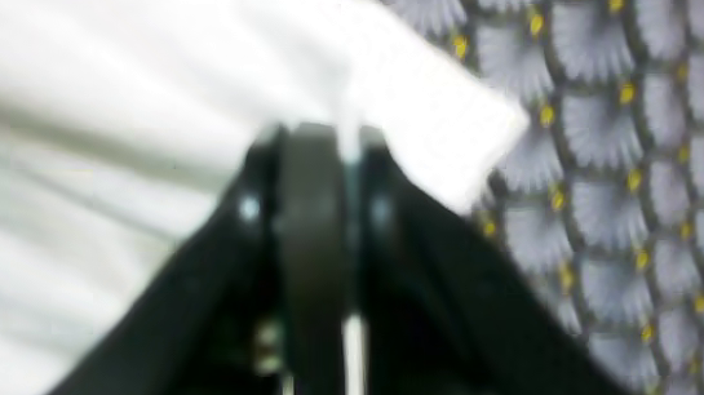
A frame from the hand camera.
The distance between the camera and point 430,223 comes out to 3.6 inches.
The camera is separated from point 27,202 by 6.0 inches.
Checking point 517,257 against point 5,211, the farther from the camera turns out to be point 517,257.
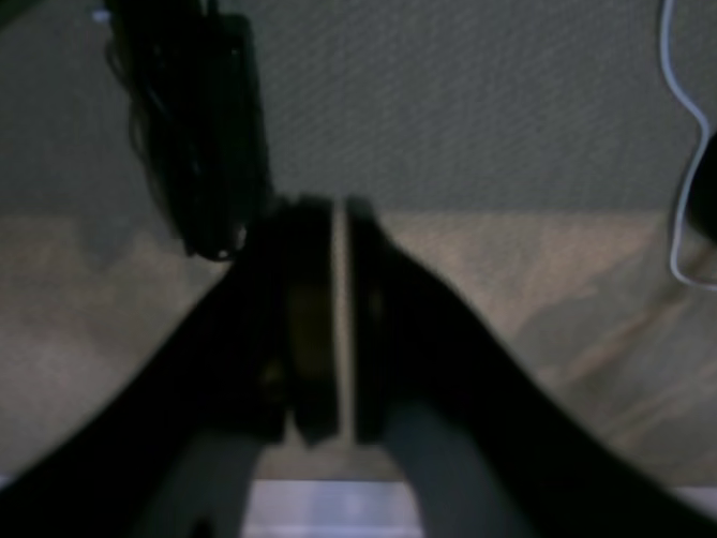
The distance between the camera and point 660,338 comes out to 31.0 inches.
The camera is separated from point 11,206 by 24.1 inches.
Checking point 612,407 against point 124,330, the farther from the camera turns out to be point 612,407.
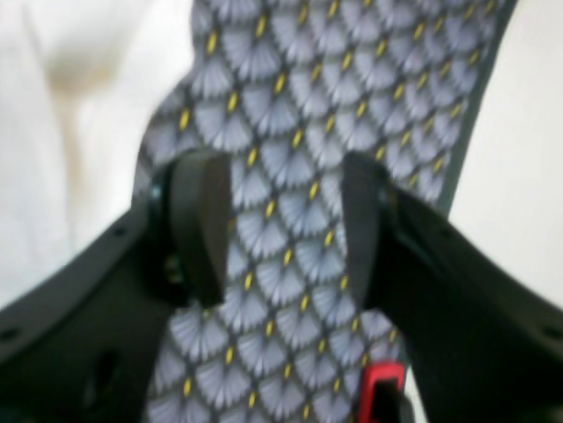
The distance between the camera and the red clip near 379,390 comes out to 9.6 inches.
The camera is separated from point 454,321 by 2.7 inches.
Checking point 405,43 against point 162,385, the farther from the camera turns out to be point 405,43.
